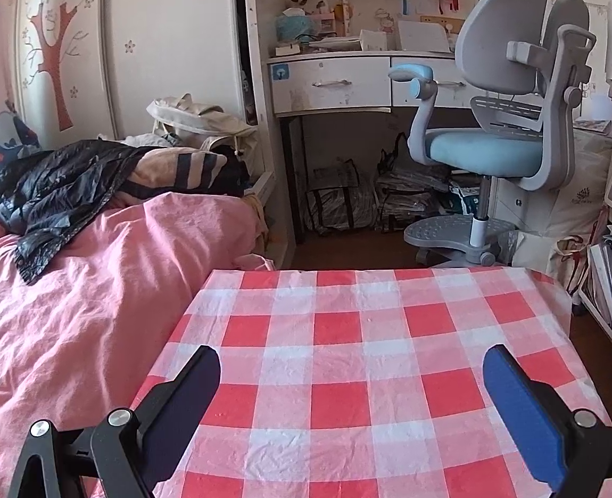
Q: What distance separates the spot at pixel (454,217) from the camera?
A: I'd estimate 1144 mm.
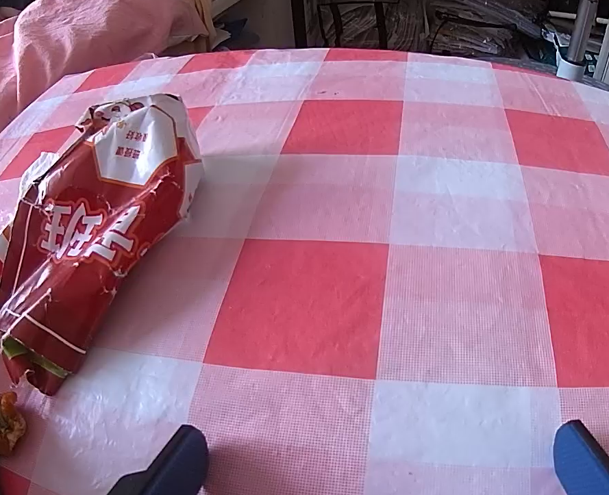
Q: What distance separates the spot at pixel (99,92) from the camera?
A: I'd estimate 307 mm.
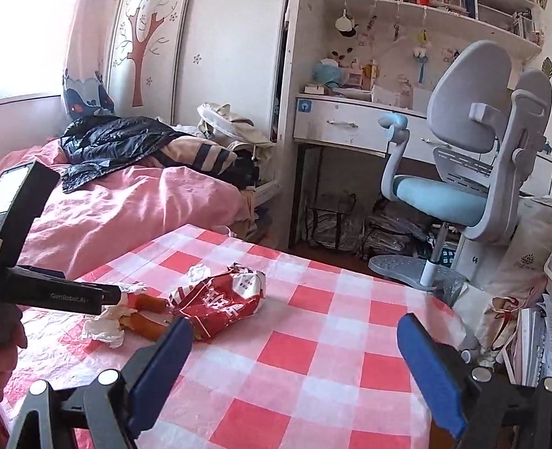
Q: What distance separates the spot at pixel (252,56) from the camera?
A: I'd estimate 1106 mm.
